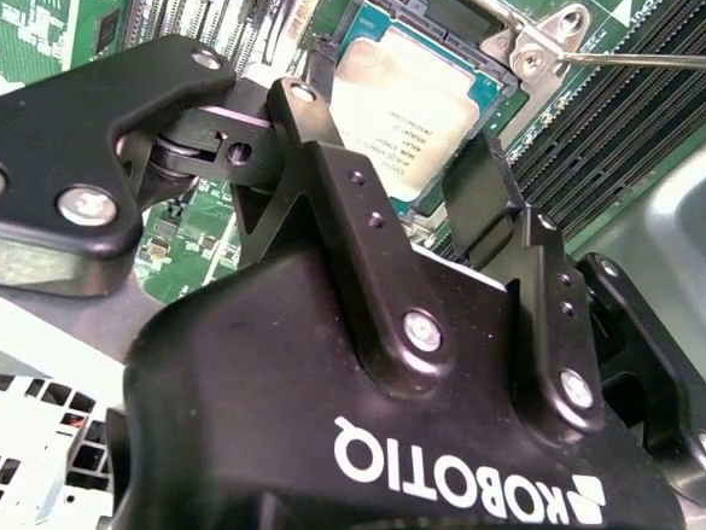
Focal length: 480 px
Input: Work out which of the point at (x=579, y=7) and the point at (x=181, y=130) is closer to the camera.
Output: the point at (x=181, y=130)
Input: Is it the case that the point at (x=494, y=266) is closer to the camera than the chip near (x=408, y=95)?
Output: yes
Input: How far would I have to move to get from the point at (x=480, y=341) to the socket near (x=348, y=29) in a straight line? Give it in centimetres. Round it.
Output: 9 cm
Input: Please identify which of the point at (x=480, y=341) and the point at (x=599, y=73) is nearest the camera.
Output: the point at (x=480, y=341)
